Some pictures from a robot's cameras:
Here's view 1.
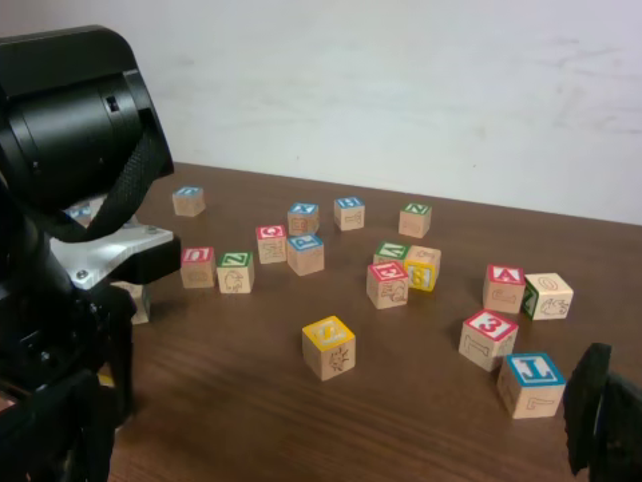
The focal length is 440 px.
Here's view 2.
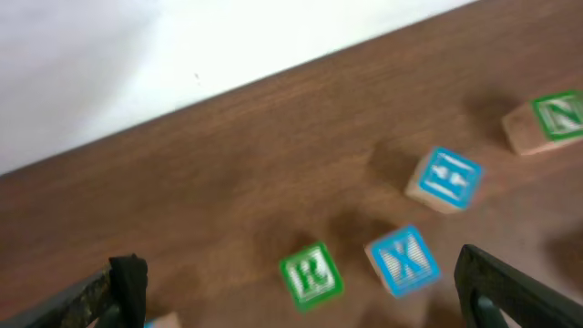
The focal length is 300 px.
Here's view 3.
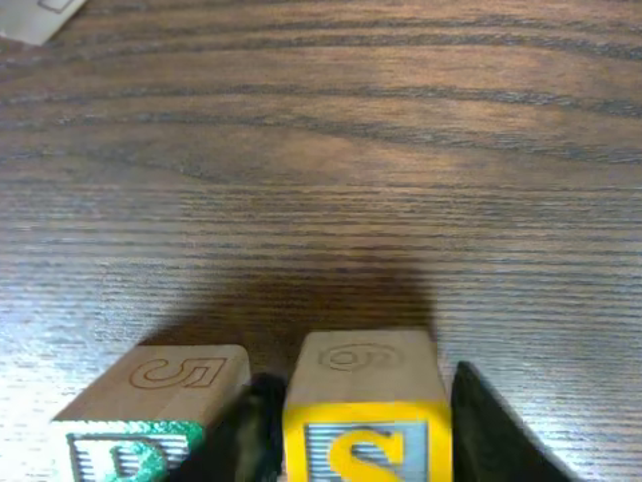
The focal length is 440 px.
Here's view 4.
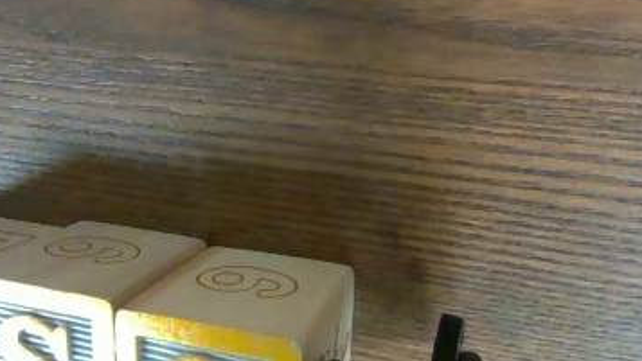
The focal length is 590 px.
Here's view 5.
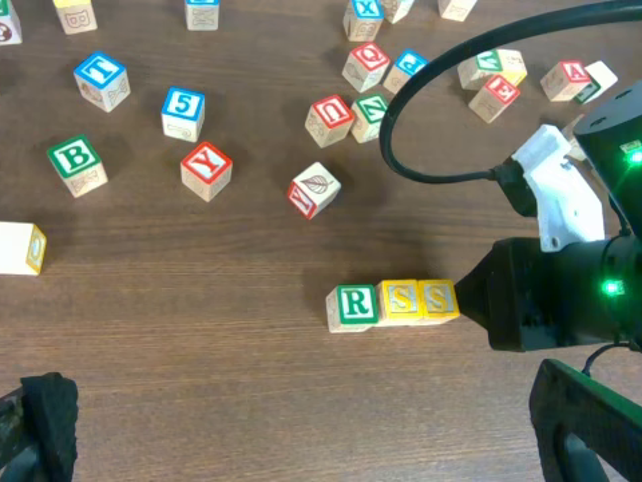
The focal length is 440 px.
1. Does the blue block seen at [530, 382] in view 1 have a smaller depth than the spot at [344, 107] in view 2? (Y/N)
N
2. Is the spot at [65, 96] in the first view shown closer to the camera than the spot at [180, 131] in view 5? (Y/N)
Y
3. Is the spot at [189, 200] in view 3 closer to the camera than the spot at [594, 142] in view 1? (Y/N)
Y
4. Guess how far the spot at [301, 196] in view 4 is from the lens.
113 mm
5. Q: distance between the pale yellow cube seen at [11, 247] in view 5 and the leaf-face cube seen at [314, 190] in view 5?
223 mm
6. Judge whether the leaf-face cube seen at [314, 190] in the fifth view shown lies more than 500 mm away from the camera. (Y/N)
N
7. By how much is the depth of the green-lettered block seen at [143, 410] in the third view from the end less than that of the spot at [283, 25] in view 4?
23 mm
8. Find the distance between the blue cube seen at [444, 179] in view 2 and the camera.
180 mm
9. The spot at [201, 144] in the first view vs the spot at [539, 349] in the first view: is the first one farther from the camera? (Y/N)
Y
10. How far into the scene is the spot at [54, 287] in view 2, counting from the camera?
224 mm
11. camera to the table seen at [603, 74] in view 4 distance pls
93 mm
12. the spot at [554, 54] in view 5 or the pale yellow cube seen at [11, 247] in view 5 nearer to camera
The pale yellow cube seen at [11, 247] in view 5
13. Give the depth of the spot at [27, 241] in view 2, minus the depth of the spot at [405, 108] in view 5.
-220 mm
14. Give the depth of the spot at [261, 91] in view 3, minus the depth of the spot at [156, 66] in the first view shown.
-611 mm
